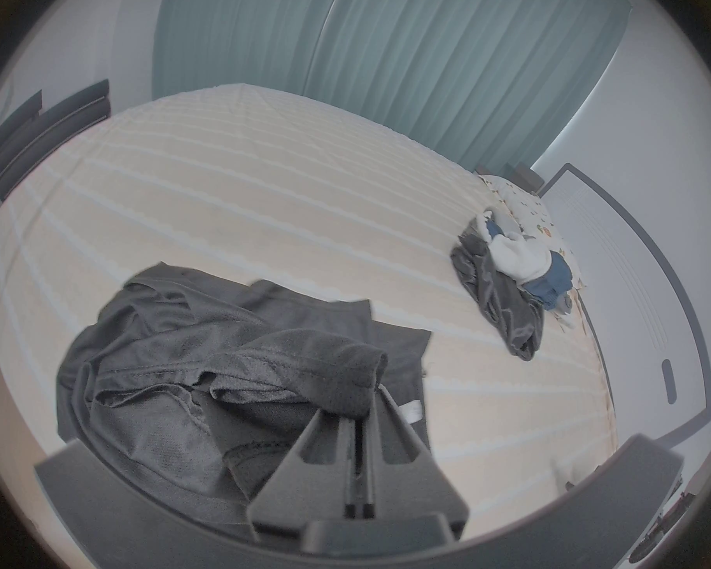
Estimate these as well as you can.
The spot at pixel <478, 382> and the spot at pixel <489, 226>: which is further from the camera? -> spot at pixel <489, 226>
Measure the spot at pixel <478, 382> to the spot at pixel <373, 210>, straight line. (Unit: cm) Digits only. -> 32.2
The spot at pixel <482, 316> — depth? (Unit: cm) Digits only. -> 30.3
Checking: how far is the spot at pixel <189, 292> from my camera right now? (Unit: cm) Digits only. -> 14.8
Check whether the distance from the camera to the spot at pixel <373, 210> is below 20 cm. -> No
